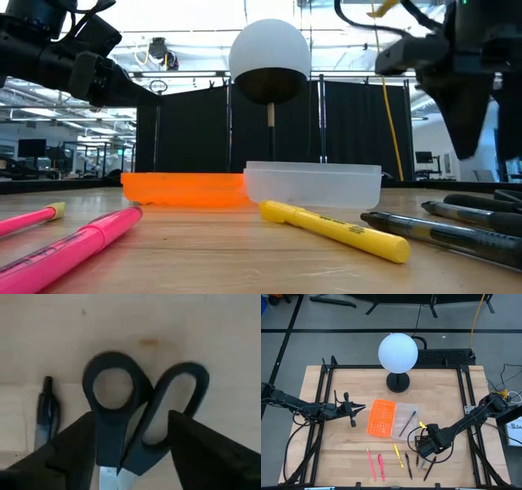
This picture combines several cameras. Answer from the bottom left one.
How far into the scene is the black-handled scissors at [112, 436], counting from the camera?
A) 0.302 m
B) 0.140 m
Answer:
B
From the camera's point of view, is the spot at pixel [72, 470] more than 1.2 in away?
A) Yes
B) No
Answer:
A
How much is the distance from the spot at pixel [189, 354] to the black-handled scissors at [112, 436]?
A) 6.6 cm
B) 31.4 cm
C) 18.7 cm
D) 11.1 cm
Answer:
A
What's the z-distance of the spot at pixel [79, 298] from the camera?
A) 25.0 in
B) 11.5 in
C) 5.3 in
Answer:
C
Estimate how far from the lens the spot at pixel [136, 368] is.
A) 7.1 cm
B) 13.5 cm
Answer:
B
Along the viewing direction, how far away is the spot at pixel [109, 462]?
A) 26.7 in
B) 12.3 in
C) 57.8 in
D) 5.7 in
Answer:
D
